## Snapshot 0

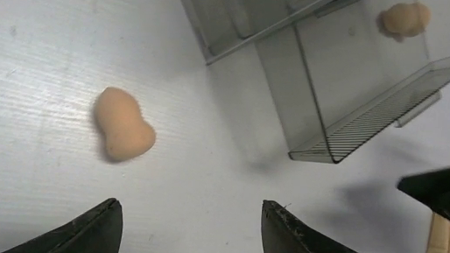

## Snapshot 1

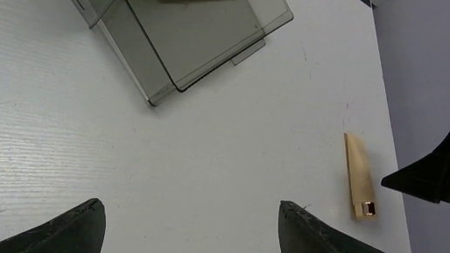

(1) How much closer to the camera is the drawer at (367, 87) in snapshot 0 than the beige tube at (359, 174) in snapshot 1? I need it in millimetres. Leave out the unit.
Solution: 127
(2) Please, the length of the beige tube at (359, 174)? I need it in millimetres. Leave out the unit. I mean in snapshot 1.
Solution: 143
